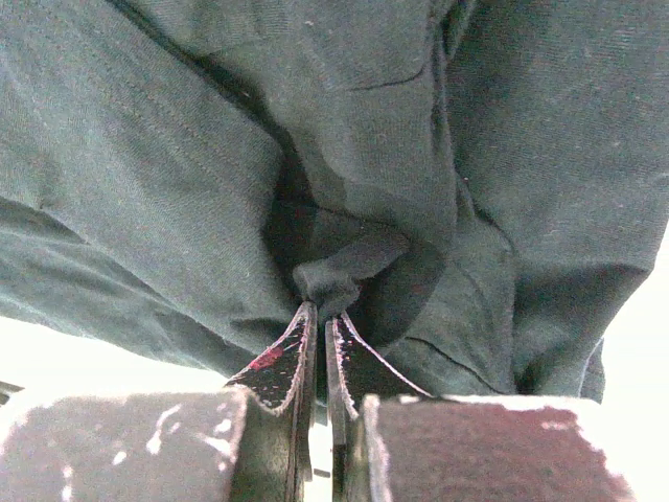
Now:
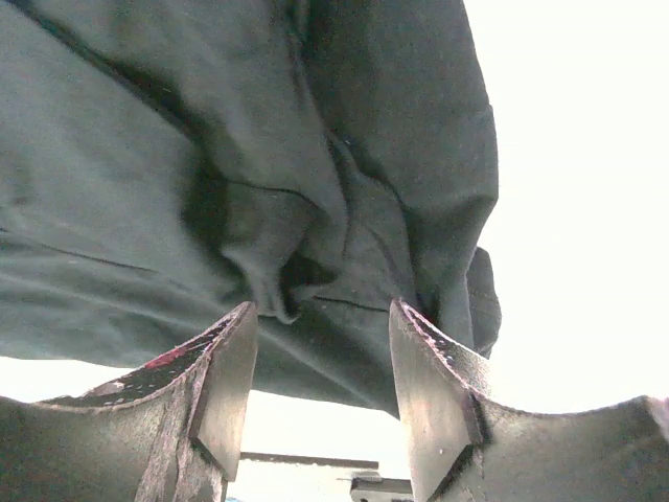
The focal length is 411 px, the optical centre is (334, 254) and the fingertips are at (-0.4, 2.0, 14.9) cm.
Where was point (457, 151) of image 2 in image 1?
[613, 211]
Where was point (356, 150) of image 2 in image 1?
[474, 186]
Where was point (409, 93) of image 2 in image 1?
[569, 136]
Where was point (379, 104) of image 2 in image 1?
[524, 141]
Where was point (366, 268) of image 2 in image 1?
[455, 314]
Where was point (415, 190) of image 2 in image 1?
[538, 245]
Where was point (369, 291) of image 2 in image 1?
[454, 340]
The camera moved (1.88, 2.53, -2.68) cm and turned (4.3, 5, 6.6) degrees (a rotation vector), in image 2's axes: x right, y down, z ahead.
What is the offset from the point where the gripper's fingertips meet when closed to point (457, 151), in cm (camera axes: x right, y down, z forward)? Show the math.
Match in image 1: (613, 211)
Lens distortion: small
With the camera's turn undone = (613, 211) rotated by (-4.3, -5, -6.6) degrees = (557, 216)
Shift in x = 557 − 457 = 100 px
Pixels from centre = 557 − 334 = 223 px
Depth = (focal length × move right − pixels from centre × move ahead) ÷ shift = (411 × 1.88 − 223 × (-2.68)) ÷ 100 = (772.68 − (-597.64)) ÷ 100 = 1370.32 ÷ 100 = 13.7 cm
Right of the camera = (x − centre x) × depth ÷ focal length = (457 − 334) × 13.7 ÷ 411 = 4.1 cm
Down from the camera = (y − centre y) × depth ÷ focal length = (151 − 254) × 13.7 ÷ 411 = -3.4 cm
From the fingertips = (right, down, depth) − fingertips = (4.1, -3.4, 13.7) − (-0.4, 2.0, 14.9) = (4.5, -5.4, -1.2) cm
Would closing now pinch that exact spot? no
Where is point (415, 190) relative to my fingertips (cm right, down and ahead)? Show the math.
Match in image 1: (538, 245)
Lens distortion: small
With the camera's turn undone = (538, 245) rotated by (-4.3, -5, -6.6) degrees = (494, 255)
Shift in x = 494 − 415 = 79 px
Pixels from centre = 494 − 334 = 160 px
Depth = (focal length × move right − pixels from centre × move ahead) ÷ shift = (411 × 1.88 − 160 × (-2.68)) ÷ 79 = (772.68 − (-428.8)) ÷ 79 = 1201.48 ÷ 79 = 15.2 cm
Right of the camera = (x − centre x) × depth ÷ focal length = (415 − 334) × 15.2 ÷ 411 = 3.0 cm
Down from the camera = (y − centre y) × depth ÷ focal length = (190 − 254) × 15.2 ÷ 411 = -2.4 cm
From the fingertips = (right, down, depth) − fingertips = (3.0, -2.4, 15.2) − (-0.4, 2.0, 14.9) = (3.4, -4.4, 0.3) cm
Would closing now pinch that exact spot? no
